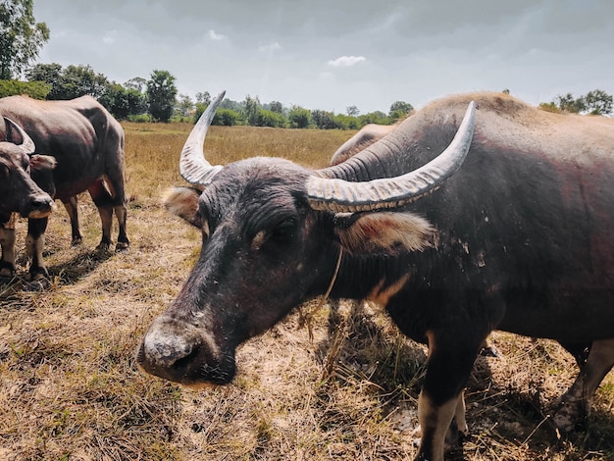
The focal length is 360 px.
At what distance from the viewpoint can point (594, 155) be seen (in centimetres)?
250

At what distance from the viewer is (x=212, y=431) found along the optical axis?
2.82 meters

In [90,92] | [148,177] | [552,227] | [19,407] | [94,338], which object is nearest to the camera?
[552,227]

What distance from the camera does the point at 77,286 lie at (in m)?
4.96

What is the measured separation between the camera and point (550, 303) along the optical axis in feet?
8.05

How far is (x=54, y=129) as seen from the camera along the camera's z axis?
18.5ft

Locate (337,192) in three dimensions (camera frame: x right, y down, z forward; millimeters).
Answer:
(171, -209, 1987)

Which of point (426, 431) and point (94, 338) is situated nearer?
point (426, 431)

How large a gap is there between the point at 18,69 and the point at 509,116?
55572 mm

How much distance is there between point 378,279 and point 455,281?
0.50 metres

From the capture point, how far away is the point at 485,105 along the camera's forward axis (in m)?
2.70

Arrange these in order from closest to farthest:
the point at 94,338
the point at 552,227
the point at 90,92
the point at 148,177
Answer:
the point at 552,227
the point at 94,338
the point at 148,177
the point at 90,92

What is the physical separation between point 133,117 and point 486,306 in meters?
76.9

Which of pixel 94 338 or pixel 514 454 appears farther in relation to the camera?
pixel 94 338

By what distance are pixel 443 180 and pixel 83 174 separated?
6.03 m

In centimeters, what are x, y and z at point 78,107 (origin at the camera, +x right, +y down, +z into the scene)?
(-413, -223, 650)

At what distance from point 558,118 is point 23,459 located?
4.68 metres

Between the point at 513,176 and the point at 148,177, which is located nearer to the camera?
the point at 513,176

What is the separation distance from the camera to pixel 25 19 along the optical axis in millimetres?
40281

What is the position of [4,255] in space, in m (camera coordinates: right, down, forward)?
(-4.18, 0.35, 4.96)

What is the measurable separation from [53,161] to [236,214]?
179 inches

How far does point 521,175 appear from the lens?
241 cm

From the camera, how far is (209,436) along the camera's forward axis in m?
2.78
